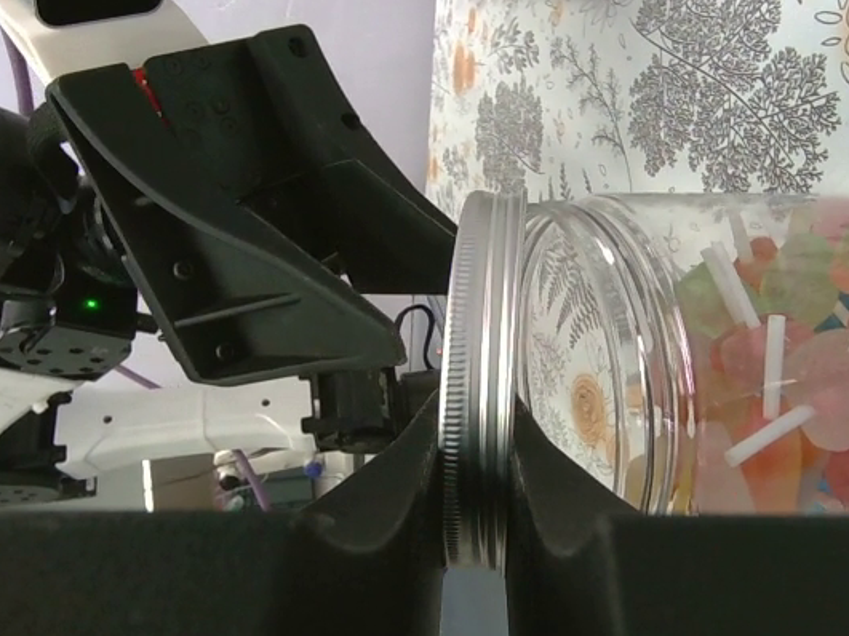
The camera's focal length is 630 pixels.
How long is it, the round metal lid? Use a full sentence.
In real life, the round metal lid is about 7 centimeters long.

How far into the scene is the round metal lid, counting from the camera? Use a full sentence.
The estimated depth of the round metal lid from the camera is 10 centimeters.

